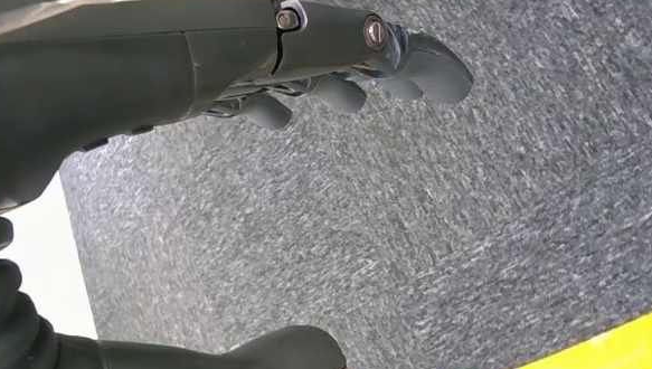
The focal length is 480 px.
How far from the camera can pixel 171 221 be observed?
1.25 m

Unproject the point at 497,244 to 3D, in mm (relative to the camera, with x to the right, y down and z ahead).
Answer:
(237, 83, 657)

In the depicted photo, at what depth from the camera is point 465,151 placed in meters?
0.69

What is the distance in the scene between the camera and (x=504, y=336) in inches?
25.36

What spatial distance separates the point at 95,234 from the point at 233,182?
75.2 cm

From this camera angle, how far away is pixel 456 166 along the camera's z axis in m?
0.70

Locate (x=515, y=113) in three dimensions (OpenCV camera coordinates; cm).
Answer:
(25.5, -9.5, 64.6)

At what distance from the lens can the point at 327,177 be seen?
0.88 metres

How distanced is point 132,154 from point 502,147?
110.5 centimetres

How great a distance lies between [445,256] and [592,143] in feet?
0.83

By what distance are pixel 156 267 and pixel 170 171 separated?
0.879ft

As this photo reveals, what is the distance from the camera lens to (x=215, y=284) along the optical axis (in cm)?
111.5

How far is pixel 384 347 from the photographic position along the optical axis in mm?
784

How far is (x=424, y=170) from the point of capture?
2.429 ft

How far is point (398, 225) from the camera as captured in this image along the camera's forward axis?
77.0 centimetres

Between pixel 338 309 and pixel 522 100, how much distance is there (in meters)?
0.47

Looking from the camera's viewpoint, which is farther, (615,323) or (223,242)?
(223,242)

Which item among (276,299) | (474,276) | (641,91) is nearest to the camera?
(641,91)

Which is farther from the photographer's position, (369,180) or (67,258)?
(67,258)

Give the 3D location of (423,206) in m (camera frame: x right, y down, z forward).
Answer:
(0.151, 0.034, 0.740)

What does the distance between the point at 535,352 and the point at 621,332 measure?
110 mm

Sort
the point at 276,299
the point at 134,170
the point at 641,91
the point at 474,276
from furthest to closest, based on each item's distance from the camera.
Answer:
the point at 134,170 > the point at 276,299 > the point at 474,276 > the point at 641,91

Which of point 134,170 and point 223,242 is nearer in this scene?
point 223,242
